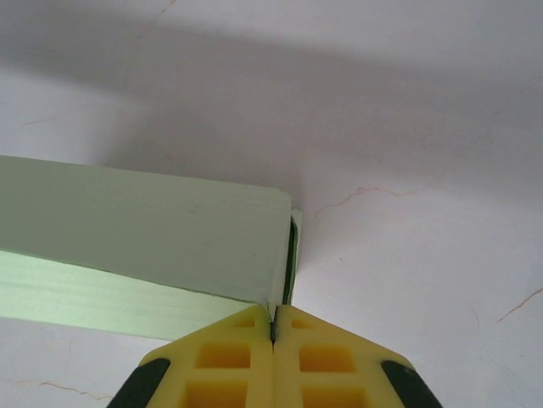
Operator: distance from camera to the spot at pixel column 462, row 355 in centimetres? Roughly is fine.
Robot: 19
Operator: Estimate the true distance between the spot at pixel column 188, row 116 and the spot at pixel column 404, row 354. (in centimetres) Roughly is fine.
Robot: 19
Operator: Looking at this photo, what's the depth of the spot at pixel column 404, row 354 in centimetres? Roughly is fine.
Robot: 19
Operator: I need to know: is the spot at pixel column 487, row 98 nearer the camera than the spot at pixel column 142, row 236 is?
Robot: no
